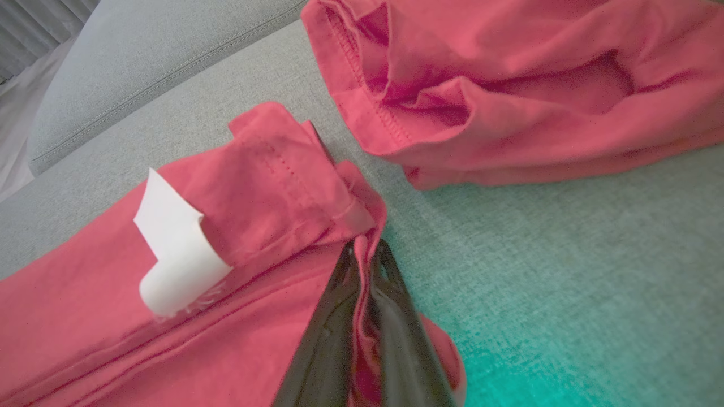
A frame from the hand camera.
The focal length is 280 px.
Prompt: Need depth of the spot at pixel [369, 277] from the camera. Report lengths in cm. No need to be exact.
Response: I'd estimate 9 centimeters.

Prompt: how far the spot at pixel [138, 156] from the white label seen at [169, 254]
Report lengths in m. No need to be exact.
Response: Approximately 0.13 meters.

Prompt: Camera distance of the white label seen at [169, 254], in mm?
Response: It's roughly 93 millimeters from the lens.

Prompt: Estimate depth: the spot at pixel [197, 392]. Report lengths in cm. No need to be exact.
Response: Roughly 9 centimeters from the viewpoint.

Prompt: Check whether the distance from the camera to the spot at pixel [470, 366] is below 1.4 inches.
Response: no

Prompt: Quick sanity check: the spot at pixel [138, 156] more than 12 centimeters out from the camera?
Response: yes

